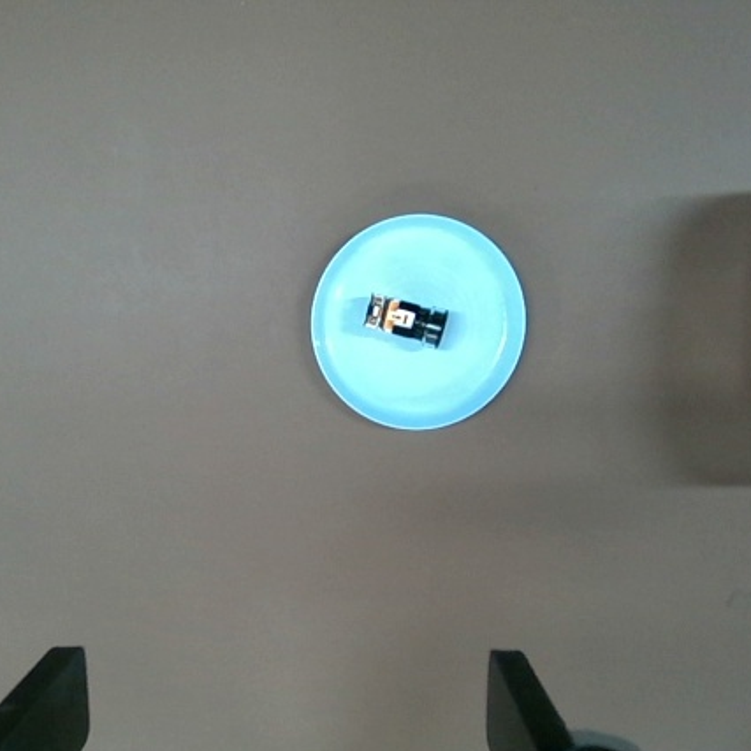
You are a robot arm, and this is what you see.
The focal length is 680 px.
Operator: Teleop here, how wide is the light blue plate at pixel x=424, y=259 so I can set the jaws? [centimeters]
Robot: 18.6 centimeters
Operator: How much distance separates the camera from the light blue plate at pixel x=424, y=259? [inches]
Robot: 23.5 inches
